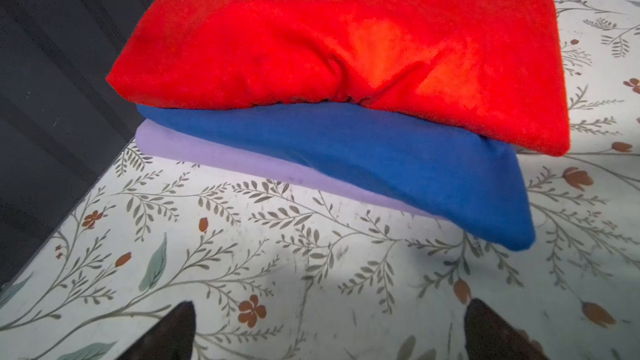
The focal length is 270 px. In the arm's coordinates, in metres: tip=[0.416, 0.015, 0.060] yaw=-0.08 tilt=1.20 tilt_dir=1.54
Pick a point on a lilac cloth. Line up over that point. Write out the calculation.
Lilac cloth: at (160, 141)
Going straight down, the gripper lands at: (338, 345)
Error right in the picture ~ -0.130 m
Error up in the picture ~ 0.124 m
Picture right, in the arm's axes = (cos(yaw), sin(yaw)) = (cos(-0.08), sin(-0.08)) = (0.997, -0.080)
Picture up, in the arm's axes = (-sin(yaw), cos(yaw)) = (0.080, 0.997)
Move = error right * picture right + error up * picture up = -0.130 * (0.997, -0.080) + 0.124 * (0.080, 0.997) = (-0.120, 0.134) m
Goal = tip + move = (0.416, 0.015) + (-0.120, 0.134) = (0.296, 0.149) m
Length of the move = sqrt((-0.120)**2 + 0.134**2) = 0.180 m
Lined up before moving (within 0.02 m)? 0.180 >= 0.02, so no
